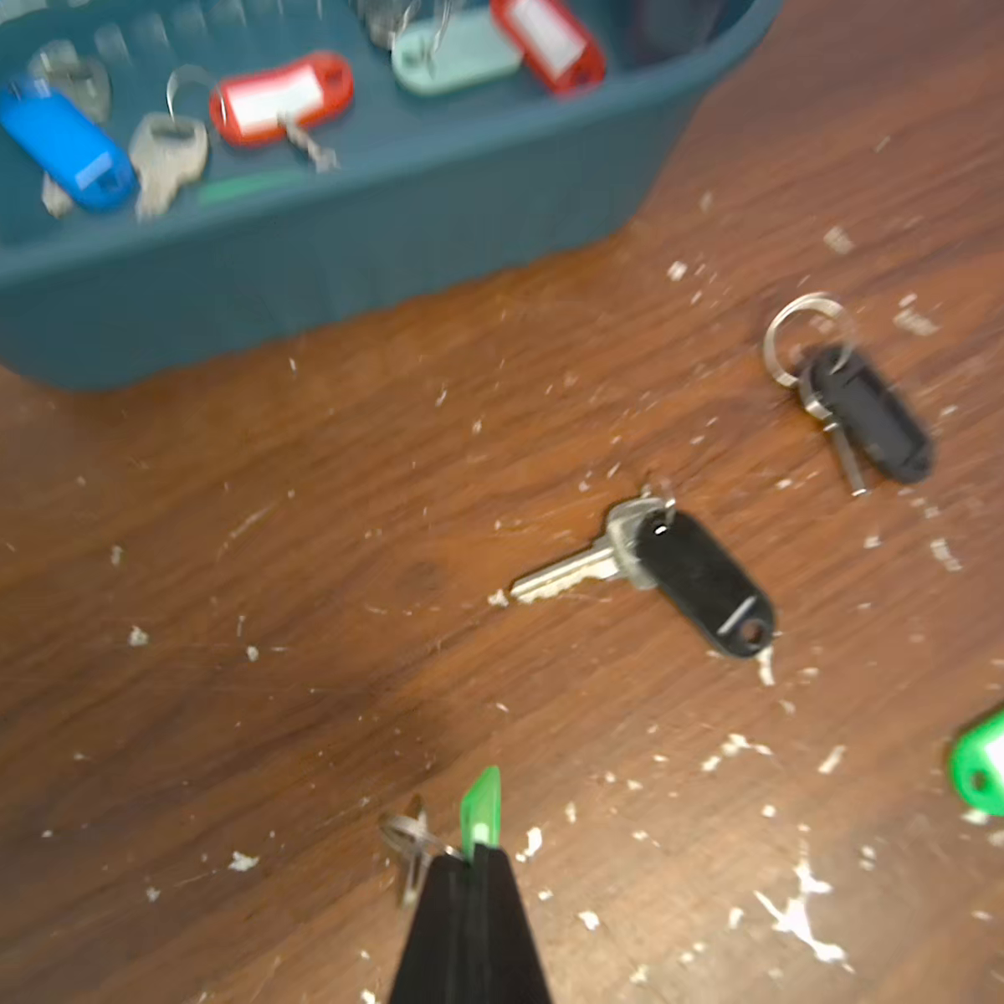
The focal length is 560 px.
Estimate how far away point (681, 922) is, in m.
0.155
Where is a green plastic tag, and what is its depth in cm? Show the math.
Location: (478, 53)
Opposite edges: (393, 68), (508, 38)
Span in the image = √((508 − 393)² + (68 − 38)²) = 119 px
Actual span ≈ 4.4 cm
Depth = focal length × actual span ÷ span in the image = 560 × 4.4 ÷ 119 = 20.7 cm
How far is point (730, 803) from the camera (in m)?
0.161
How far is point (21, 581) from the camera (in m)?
0.165
